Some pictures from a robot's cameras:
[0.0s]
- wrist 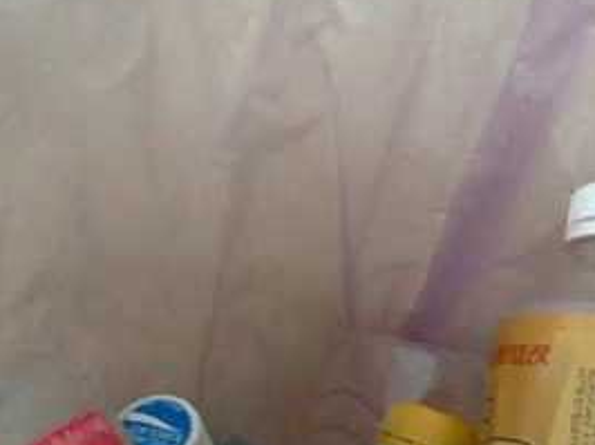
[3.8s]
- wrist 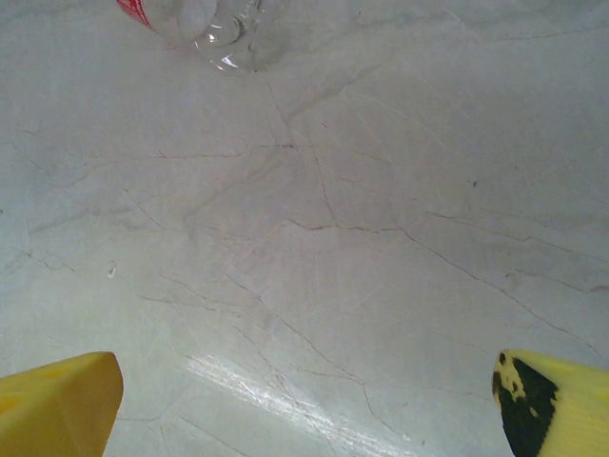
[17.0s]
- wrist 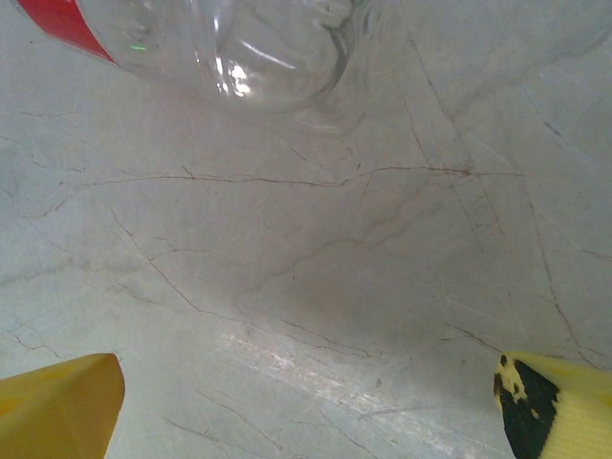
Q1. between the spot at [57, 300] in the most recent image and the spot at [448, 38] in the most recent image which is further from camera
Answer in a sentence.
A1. Comparing how far the spot at [57, 300] in the most recent image and the spot at [448, 38] in the most recent image are from the camera, the farther is the spot at [57, 300] in the most recent image.

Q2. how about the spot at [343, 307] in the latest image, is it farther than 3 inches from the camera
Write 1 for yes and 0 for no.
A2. 1

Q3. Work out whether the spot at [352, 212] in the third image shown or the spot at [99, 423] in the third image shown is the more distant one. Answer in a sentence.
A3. From the camera's viewpoint, the farther of the spot at [352, 212] in the third image shown and the spot at [99, 423] in the third image shown is the spot at [352, 212] in the third image shown.

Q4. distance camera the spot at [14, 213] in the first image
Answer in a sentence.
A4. The camera sees the spot at [14, 213] in the first image at a depth of 9.3 inches.

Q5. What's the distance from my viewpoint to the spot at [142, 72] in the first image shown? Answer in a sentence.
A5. The distance from the camera to the spot at [142, 72] in the first image shown is 10.0 inches.

